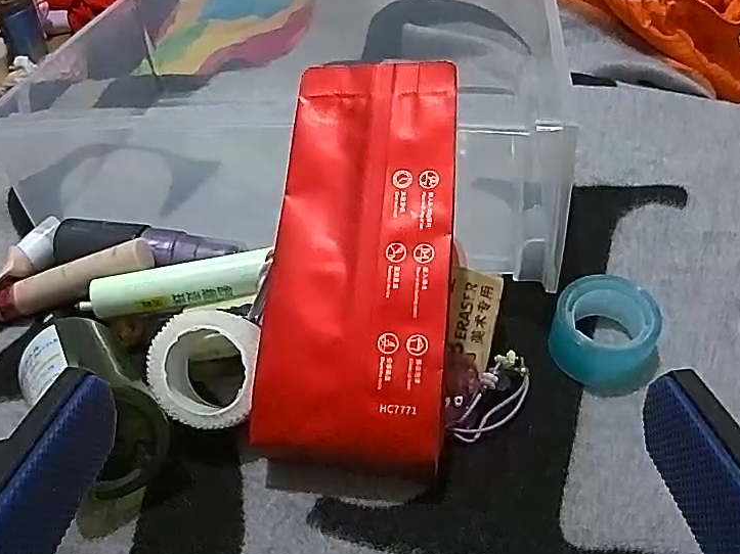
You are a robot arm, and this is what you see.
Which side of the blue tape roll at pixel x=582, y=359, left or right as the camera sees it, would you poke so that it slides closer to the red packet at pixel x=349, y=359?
right
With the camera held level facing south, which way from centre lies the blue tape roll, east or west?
west
